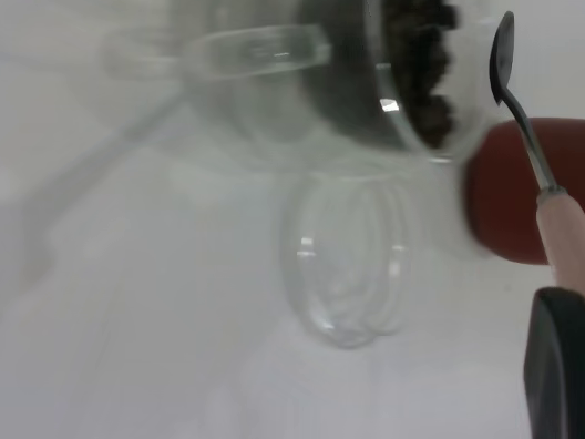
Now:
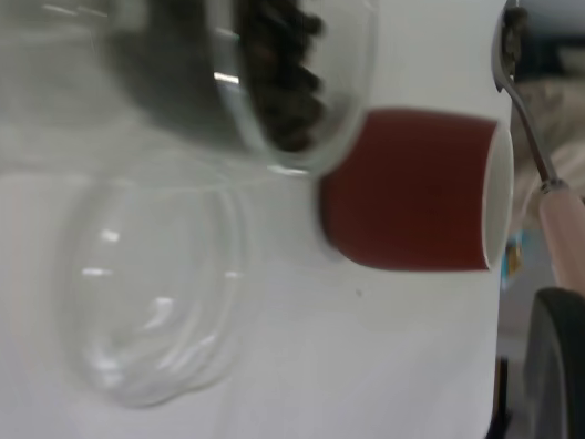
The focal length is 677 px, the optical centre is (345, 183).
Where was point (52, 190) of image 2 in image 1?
[270, 187]
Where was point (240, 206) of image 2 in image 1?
[399, 205]
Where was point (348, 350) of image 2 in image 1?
[499, 339]
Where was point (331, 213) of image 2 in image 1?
[476, 213]
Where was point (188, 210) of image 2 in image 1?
[360, 206]
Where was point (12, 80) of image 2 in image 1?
[246, 111]
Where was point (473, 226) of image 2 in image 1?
out of view
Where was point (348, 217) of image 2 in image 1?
[491, 216]
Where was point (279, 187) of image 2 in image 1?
[430, 191]
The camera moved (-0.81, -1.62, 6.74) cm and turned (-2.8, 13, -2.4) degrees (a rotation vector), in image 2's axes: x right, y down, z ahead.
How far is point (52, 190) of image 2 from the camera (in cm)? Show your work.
In image 1: (270, 187)
Lens distortion: small
With the camera's turn undone = (270, 187) rotated by (2.8, -13, 2.4) degrees = (108, 146)
Parallax in x = 108 − 52 = 56 px
Pixels from centre = 108 − 345 = -237 px
Depth = (focal length × move right − pixels from centre × move ahead) / parallax = (677 × (-0.81) − (-237) × 6.74) / 56 = (-548.37 − (-1597.38)) / 56 = 1049.01 / 56 = 18.7 cm
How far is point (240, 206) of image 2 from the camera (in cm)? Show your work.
In image 1: (399, 205)
Lens distortion: small
With the camera's turn undone = (399, 205) rotated by (2.8, -13, 2.4) degrees = (244, 171)
Parallax in y = 171 − 206 = -35 px
Pixels from centre = 171 − 183 = -12 px
Depth = (focal length × move down − pixels from centre × move ahead) / parallax = (677 × (-1.62) − (-12) × 6.74) / (-35) = (-1096.74 − (-80.88)) / (-35) = -1015.86 / (-35) = 29.0 cm
